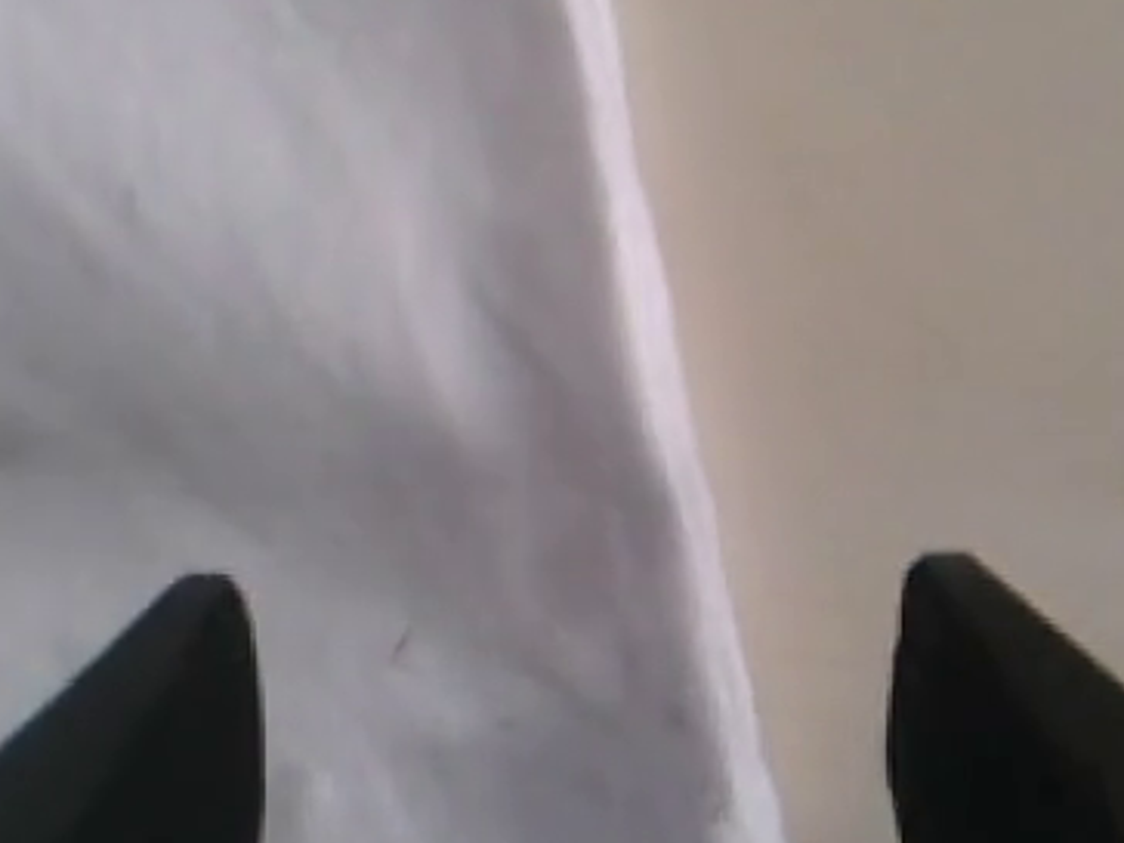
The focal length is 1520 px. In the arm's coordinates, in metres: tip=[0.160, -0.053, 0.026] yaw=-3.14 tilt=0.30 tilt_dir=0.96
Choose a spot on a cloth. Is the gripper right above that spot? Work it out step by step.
Cloth: pixel (112, 183)
Spot straight below the gripper: (641, 413)
Error right in the picture ≈ -0.052 m
Error up in the picture ≈ 0.019 m
Picture right, in the arm's axes = (cos(yaw), sin(yaw)) = (cos(-3.14), sin(-3.14)) = (-1.000, -0.002)
Picture up, in the arm's axes = (-sin(yaw), cos(yaw)) = (0.002, -1.000)
Move = error right * picture right + error up * picture up = -0.052 * (-1.000, -0.002) + 0.019 * (0.002, -1.000) = (0.052, -0.019) m
New position = tip + move = (0.160, -0.053) + (0.052, -0.019) = (0.212, -0.072) m
Distance to move = sqrt(0.052^2 + (-0.019)^2) = 0.055 m
Lined up (within 0.02 m)? 0.055 >= 0.02, so no
